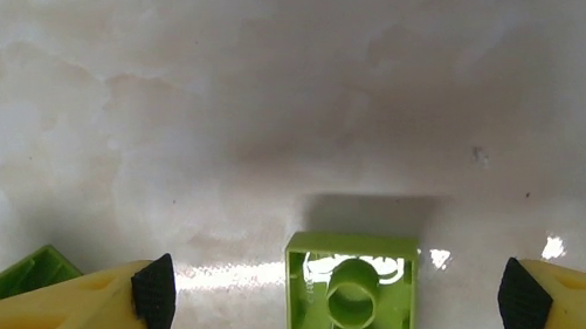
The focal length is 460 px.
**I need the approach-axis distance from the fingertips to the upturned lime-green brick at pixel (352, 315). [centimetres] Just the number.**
1.3

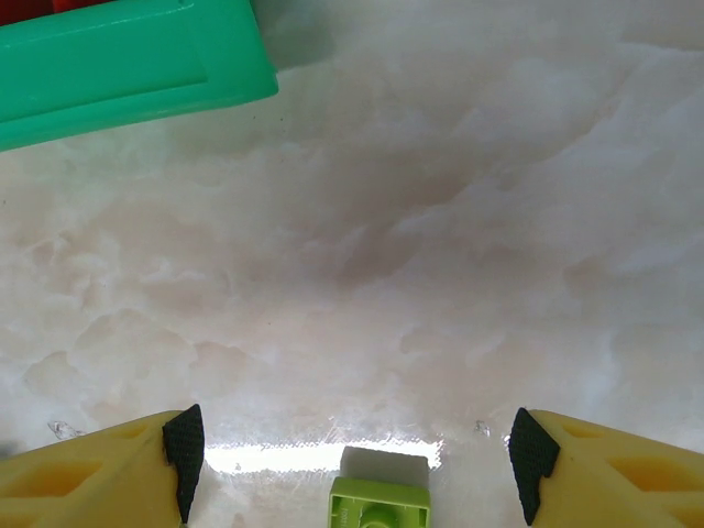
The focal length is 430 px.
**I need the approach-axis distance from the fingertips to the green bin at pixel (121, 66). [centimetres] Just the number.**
4.7

